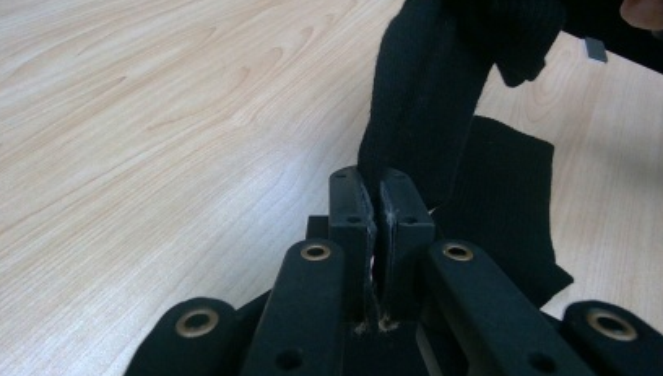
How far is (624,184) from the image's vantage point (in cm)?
28.1

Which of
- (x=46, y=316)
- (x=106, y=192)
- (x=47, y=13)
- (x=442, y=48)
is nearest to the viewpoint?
(x=442, y=48)

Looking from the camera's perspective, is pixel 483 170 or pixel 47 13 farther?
pixel 47 13

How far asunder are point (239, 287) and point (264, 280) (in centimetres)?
1.4

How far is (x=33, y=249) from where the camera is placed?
19.1 cm

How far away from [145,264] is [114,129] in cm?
10.9

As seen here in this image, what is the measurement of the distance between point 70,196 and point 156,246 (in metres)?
0.065

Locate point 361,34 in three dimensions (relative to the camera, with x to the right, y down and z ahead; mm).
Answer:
(31, -156, 357)

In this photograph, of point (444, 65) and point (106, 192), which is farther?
point (106, 192)

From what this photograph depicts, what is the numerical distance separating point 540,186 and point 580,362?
9.53 inches

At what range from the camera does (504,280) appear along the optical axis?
0.215 ft

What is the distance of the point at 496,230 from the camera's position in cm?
23.1

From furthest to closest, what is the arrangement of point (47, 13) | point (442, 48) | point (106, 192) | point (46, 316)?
point (47, 13) → point (106, 192) → point (46, 316) → point (442, 48)

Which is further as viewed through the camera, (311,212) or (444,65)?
(311,212)

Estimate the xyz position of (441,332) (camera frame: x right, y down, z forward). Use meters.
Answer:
(0.023, 0.030, 0.072)

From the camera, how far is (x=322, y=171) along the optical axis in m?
0.248

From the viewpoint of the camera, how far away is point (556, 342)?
2.01 inches

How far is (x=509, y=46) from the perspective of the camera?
133 mm

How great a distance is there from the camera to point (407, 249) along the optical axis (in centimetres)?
8.0

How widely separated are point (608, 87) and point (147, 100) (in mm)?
442

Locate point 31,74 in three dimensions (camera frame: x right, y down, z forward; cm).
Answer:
(-22.8, -8.7, 26.7)

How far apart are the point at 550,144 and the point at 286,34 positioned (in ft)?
0.830

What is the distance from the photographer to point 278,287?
0.064m
